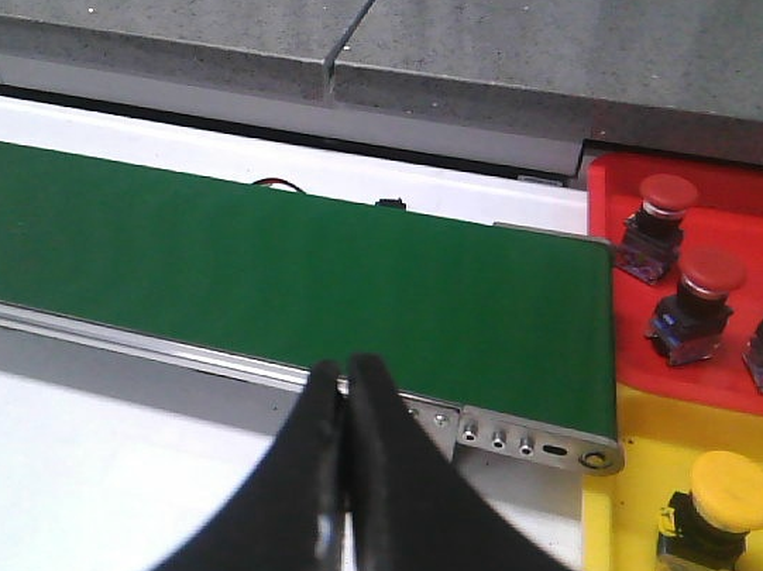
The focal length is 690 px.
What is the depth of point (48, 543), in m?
0.377
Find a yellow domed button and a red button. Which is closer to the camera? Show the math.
Yellow domed button: at (735, 496), depth: about 31.2 cm
Red button: at (666, 191), depth: about 48.2 cm
Depths: 31.2 < 48.2
Closer to the camera: yellow domed button
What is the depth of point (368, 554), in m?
0.073
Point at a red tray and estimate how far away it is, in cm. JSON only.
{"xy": [745, 215], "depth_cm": 58.0}
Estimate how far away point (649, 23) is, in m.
0.657
